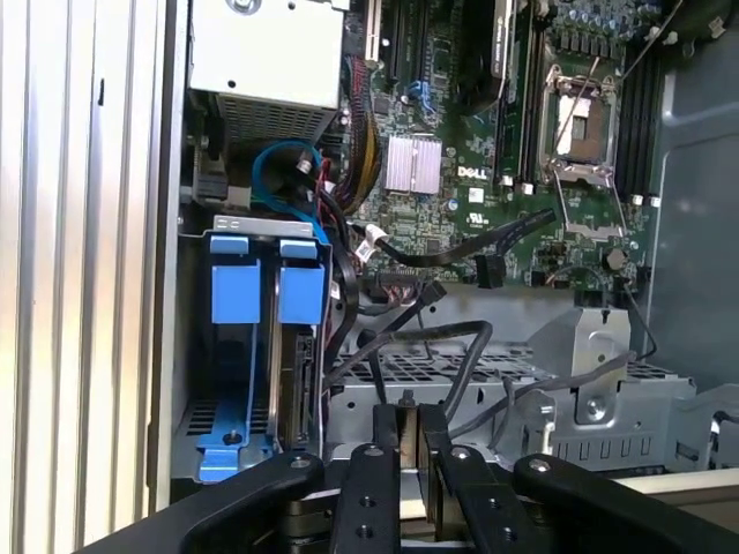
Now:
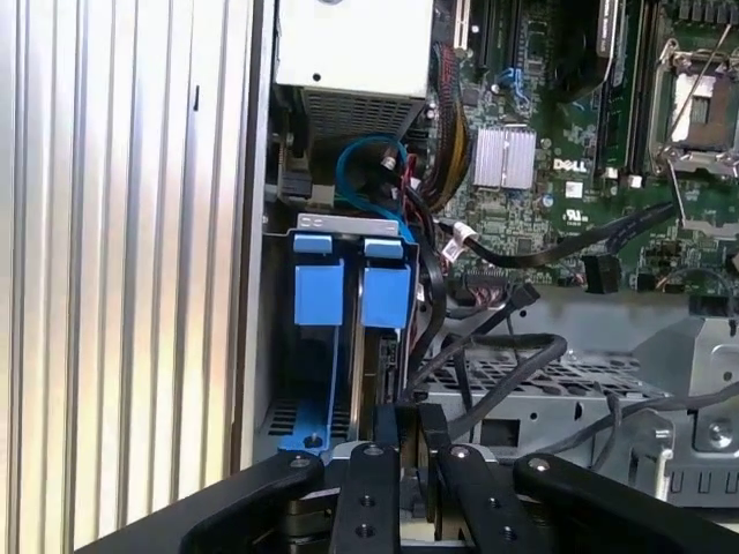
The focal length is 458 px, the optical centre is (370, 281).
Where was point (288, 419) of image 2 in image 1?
[206, 419]
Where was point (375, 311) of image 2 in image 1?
[292, 308]
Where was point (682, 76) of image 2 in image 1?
[565, 98]
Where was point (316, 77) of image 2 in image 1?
[231, 84]
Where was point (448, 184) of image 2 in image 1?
[360, 188]
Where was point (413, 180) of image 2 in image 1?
[328, 184]
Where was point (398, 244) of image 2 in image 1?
[313, 244]
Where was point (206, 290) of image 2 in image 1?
[115, 292]
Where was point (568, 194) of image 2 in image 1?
[471, 199]
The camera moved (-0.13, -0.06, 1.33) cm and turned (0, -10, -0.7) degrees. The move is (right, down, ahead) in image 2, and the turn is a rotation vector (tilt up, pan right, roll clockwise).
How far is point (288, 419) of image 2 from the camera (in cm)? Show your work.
Same point in image 1: (206, 419)
Lens distortion: small
Corrected for the turn = (206, 419) rotated by (0, 10, 0.7) degrees = (290, 411)
Parallax in y = 411 − 419 = -8 px, too small to triangulate
Depth by eye ≈ 27.3 cm
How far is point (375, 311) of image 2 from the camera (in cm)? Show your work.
Same point in image 1: (292, 308)
Lens distortion: small
Corrected for the turn = (292, 308) rotated by (0, 10, 0.7) degrees = (372, 307)
Parallax in y = 307 − 311 = -4 px, too small to triangulate
Depth by eye ≈ 20.3 cm
